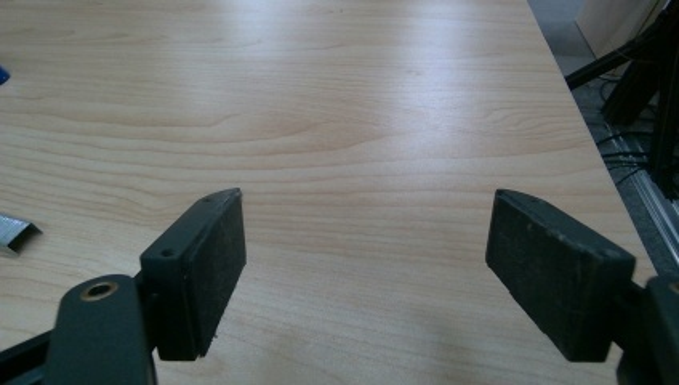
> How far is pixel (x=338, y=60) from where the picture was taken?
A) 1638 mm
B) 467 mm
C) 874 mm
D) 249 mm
D
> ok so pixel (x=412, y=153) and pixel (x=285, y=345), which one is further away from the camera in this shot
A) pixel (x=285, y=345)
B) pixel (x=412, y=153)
B
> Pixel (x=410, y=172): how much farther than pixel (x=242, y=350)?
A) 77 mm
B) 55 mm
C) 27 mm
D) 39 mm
B
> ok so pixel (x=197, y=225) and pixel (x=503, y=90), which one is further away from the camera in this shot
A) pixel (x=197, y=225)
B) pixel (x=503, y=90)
B
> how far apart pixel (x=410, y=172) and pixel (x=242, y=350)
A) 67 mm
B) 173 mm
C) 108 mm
C
